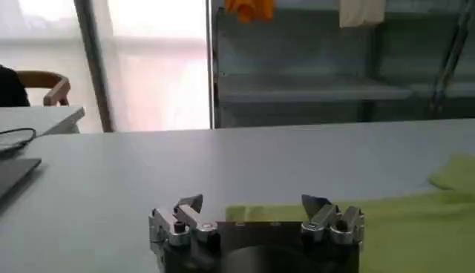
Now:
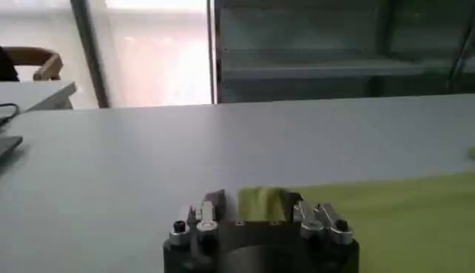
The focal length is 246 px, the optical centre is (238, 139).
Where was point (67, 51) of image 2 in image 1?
[75, 75]
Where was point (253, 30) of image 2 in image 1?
[250, 56]
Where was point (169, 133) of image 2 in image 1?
[167, 156]
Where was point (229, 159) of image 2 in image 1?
[217, 179]
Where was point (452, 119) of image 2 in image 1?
[418, 143]
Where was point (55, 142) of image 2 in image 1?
[68, 163]
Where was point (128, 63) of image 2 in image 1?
[132, 86]
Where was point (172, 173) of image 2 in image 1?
[168, 190]
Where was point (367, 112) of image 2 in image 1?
[344, 136]
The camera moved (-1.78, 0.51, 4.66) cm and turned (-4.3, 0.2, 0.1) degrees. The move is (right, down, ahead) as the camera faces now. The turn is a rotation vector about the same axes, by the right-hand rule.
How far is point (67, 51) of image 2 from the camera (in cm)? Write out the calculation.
Same point in image 1: (75, 75)
Lens distortion: small
With the camera's turn undone = (75, 75) rotated by (4.3, -0.2, -0.1) degrees = (70, 55)
Disparity in y = 55 - 51 = 4 px, too small to triangulate
Depth ~ 143.0 cm
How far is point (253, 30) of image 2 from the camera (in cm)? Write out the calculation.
Same point in image 1: (250, 56)
Lens distortion: small
With the camera's turn undone = (250, 56) rotated by (4.3, -0.2, -0.1) degrees = (249, 35)
Disparity in y = 35 - 30 = 5 px, too small to triangulate
Depth ~ 125.9 cm
